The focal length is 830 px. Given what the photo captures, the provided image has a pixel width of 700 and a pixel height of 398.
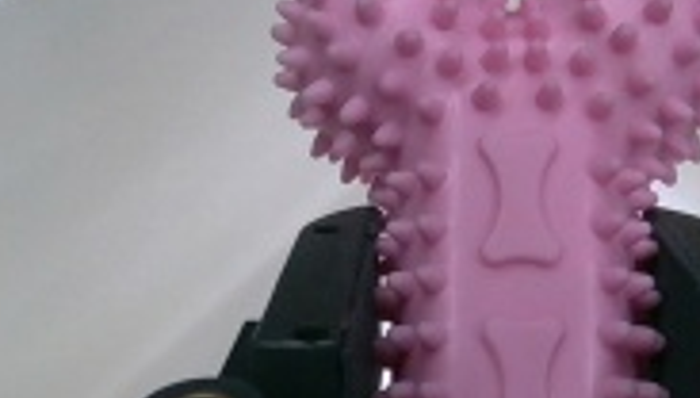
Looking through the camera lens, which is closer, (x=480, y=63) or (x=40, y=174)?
(x=480, y=63)

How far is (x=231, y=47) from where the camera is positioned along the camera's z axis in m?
0.215

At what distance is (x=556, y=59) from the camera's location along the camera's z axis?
8.5 cm

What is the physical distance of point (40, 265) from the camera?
0.211 meters

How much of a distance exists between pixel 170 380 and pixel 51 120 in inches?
4.21

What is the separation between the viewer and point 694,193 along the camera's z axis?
27.6 centimetres

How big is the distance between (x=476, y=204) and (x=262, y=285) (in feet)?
0.670

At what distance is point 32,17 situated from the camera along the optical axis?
173 mm

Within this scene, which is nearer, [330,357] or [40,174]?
[330,357]

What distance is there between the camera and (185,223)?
243 mm

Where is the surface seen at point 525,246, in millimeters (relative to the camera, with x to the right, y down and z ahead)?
(17, 5, 78)

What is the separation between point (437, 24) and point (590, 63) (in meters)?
0.016

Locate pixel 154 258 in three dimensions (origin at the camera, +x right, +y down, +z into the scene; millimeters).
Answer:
(-55, 17, 241)

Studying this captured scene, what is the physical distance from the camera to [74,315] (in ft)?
0.753

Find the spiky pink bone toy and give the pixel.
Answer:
(518, 327)

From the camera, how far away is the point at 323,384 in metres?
0.071
